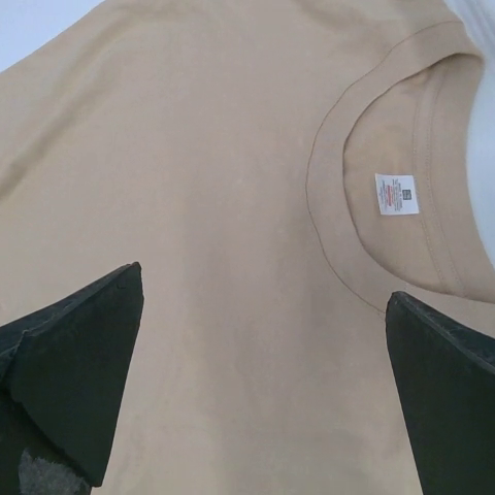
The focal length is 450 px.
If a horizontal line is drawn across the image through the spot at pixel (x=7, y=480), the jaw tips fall above it.
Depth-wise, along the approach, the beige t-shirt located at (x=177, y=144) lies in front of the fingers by 21 cm.
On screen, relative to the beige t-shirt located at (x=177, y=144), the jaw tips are lower.
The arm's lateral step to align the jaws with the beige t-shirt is 7 cm to the left.
